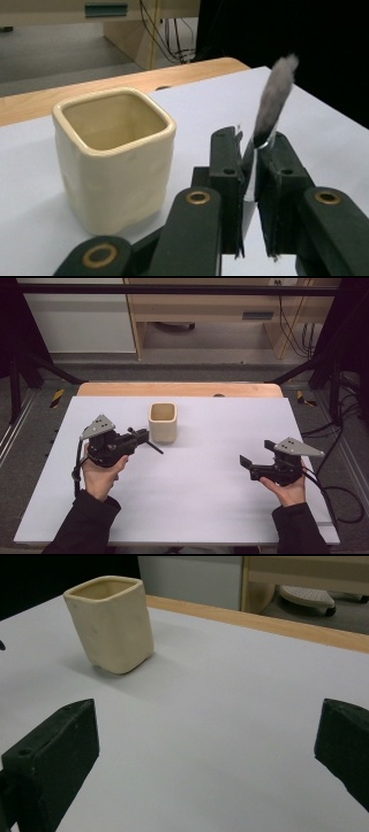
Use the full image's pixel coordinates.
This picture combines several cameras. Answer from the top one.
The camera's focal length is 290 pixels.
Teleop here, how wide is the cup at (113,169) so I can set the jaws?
3.9 inches.
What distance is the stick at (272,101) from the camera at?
3.1 inches.
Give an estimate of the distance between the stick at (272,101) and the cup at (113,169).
6.3 inches.
